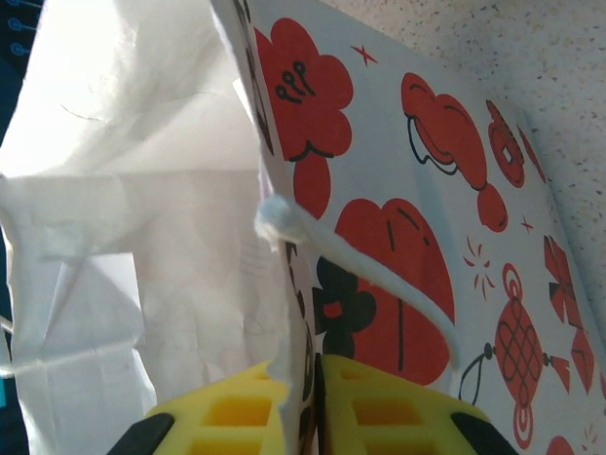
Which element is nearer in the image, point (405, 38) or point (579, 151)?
point (579, 151)

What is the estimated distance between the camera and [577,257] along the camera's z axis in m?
0.232

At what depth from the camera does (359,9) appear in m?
0.320

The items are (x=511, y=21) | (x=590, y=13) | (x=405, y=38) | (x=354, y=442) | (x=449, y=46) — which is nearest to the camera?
(x=354, y=442)

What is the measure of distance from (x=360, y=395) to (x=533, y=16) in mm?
268

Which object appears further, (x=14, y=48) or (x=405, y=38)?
(x=14, y=48)

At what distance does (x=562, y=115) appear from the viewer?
0.231 meters

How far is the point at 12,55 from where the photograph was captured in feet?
1.991

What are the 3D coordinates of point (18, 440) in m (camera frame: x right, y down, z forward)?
(-0.492, 0.368, 0.651)

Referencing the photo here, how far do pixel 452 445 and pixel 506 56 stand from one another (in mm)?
266

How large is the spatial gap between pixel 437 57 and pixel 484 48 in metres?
0.033

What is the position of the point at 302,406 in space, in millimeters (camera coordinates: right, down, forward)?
(0, 31, 65)

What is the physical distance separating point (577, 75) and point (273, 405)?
26.0cm

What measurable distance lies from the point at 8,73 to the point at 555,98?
2.454 ft

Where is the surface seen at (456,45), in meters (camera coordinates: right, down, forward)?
(0.109, -0.129, 0.270)

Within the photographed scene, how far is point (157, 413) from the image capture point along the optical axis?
2.53 inches

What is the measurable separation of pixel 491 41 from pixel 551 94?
5.4 cm

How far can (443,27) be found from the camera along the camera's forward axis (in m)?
0.274

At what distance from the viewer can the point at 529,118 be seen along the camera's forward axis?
243 mm

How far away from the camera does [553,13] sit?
0.229 meters

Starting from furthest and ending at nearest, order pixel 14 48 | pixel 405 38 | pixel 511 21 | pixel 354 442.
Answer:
pixel 14 48
pixel 405 38
pixel 511 21
pixel 354 442

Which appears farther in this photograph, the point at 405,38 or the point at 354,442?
the point at 405,38

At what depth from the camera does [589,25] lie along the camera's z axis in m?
0.218
